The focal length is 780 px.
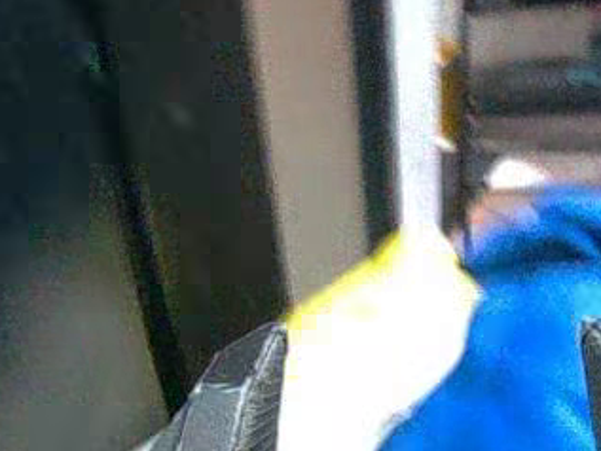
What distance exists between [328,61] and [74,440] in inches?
33.82

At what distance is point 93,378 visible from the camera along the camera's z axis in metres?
0.260

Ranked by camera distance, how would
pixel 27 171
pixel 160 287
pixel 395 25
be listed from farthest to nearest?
pixel 395 25
pixel 160 287
pixel 27 171

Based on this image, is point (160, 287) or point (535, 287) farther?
point (160, 287)

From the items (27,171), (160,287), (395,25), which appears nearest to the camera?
(27,171)

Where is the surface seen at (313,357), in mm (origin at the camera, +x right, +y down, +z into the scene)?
(5, 49, 286)

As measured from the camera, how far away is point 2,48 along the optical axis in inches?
8.63

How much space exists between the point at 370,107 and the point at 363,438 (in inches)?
35.58

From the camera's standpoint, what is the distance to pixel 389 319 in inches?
11.28

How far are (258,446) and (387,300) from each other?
21.1 cm

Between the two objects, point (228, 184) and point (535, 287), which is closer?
point (535, 287)

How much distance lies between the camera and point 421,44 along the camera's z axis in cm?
122.1

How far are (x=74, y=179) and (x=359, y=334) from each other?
11.5 centimetres

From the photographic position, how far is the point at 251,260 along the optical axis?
38.3 cm

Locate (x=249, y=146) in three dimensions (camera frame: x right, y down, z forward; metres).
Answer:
(-0.025, -0.037, 0.375)

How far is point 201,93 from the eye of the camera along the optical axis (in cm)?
33.1

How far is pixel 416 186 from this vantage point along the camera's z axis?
49.90 inches

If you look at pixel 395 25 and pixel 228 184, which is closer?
pixel 228 184

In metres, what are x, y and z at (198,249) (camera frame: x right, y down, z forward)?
(-0.044, 0.011, 0.338)

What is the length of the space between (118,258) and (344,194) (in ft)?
2.857

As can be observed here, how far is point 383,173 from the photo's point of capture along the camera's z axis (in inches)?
46.04

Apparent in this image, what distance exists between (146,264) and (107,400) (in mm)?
57

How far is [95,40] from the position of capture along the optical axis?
260 millimetres
